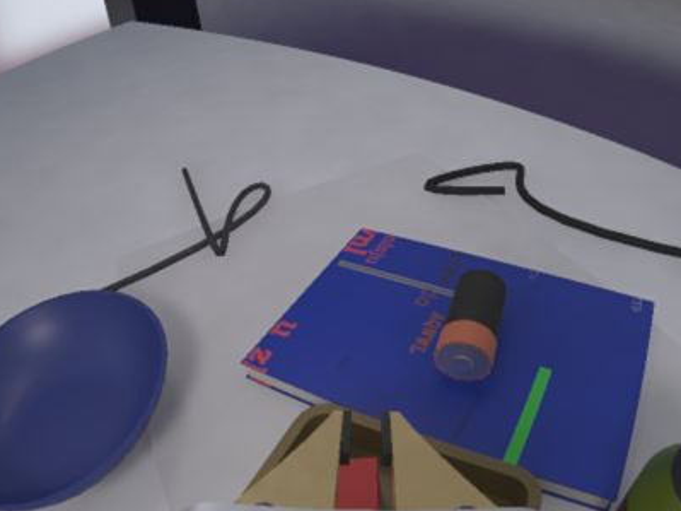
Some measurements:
Relative to the book seen at (x=511, y=412), how far back does the bowl seen at (x=50, y=402) sit? Tell me briefly. Answer: About 4.5 centimetres further away.
Would you say the battery seen at (x=471, y=325) or the spot at (x=210, y=258) is farther from the camera? Tell me briefly. Answer: The spot at (x=210, y=258), by depth.
How far does the camera sit from the spot at (x=417, y=405)? Tell me briefly. Answer: 22.2 centimetres.
Estimate the camera's range to the spot at (x=410, y=411). Tell me briefly. Answer: Looks like 22.0 centimetres.
Estimate the distance from the camera to the spot at (x=564, y=207). Tell me briefly. Answer: The camera is 35.1 centimetres from the spot at (x=564, y=207).
